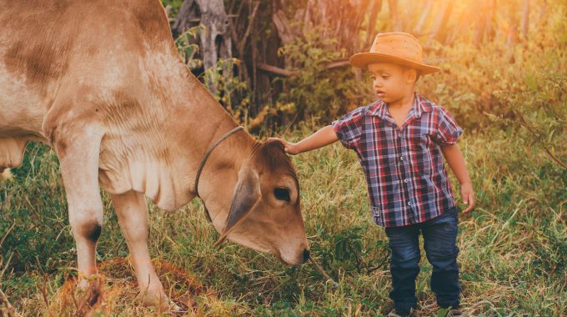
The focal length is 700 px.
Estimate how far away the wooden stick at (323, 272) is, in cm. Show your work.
Edge pixels: (309, 258), (336, 286)
Actual size ≈ 20.5 cm
Size in pixels = √((336 - 309)² + (286 - 258)²) = 39 px
Distance from the camera = focal length · actual size / size in pixels = 700 · 20.5 / 39 = 367.9 cm
